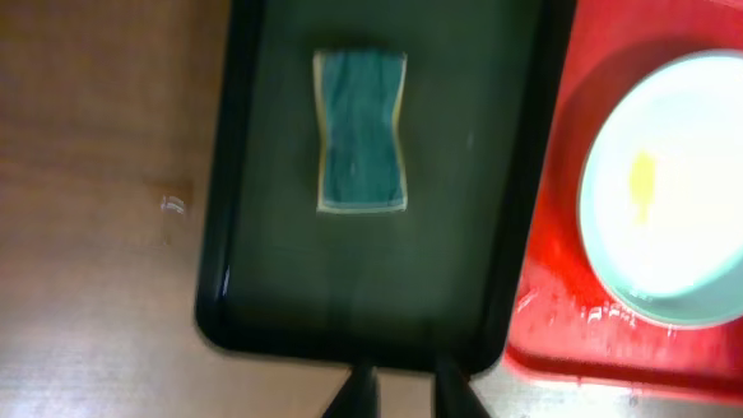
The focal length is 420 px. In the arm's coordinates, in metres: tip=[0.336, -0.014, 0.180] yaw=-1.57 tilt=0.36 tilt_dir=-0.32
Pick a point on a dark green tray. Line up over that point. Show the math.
Dark green tray: pixel (377, 288)
Spot straight below the gripper: (373, 248)
Gap right in the image ~ 0.002 m
Gap up in the image ~ -0.028 m
Image right, in the arm's axes = (cos(yaw), sin(yaw)) = (cos(-1.57), sin(-1.57)) = (0.001, -1.000)
Image up, in the arm's axes = (-sin(yaw), cos(yaw)) = (1.000, 0.001)
Move = gap right * image right + gap up * image up = 0.002 * (0.001, -1.000) + (-0.028) * (1.000, 0.001) = (-0.028, -0.002) m
Target = tip + move = (0.336, -0.014) + (-0.028, -0.002) = (0.308, -0.016) m
Length of the move = sqrt((-0.028)**2 + (-0.002)**2) = 0.028 m
Lined up before moving (within 0.02 m)? 0.028 >= 0.02, so no
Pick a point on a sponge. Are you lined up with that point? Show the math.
Sponge: pixel (358, 74)
Spot straight below the gripper: (373, 248)
Gap right in the image ~ -0.010 m
Gap up in the image ~ 0.106 m
Image right, in the arm's axes = (cos(yaw), sin(yaw)) = (cos(-1.57), sin(-1.57)) = (0.001, -1.000)
Image up, in the arm's axes = (-sin(yaw), cos(yaw)) = (1.000, 0.001)
Move = gap right * image right + gap up * image up = -0.010 * (0.001, -1.000) + 0.106 * (1.000, 0.001) = (0.106, 0.010) m
Target = tip + move = (0.336, -0.014) + (0.106, 0.010) = (0.442, -0.004) m
Length of the move = sqrt(0.106**2 + 0.010**2) = 0.106 m
Lined up (within 0.02 m)? 0.106 >= 0.02, so no
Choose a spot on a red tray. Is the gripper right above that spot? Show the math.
Red tray: pixel (579, 342)
Spot straight below the gripper: (373, 248)
Gap right in the image ~ 0.154 m
Gap up in the image ~ -0.074 m
Image right, in the arm's axes = (cos(yaw), sin(yaw)) = (cos(-1.57), sin(-1.57)) = (0.001, -1.000)
Image up, in the arm's axes = (-sin(yaw), cos(yaw)) = (1.000, 0.001)
Move = gap right * image right + gap up * image up = 0.154 * (0.001, -1.000) + (-0.074) * (1.000, 0.001) = (-0.074, -0.154) m
Target = tip + move = (0.336, -0.014) + (-0.074, -0.154) = (0.262, -0.168) m
Length of the move = sqrt((-0.074)**2 + (-0.154)**2) = 0.171 m
Lined up (within 0.02 m)? 0.171 >= 0.02, so no
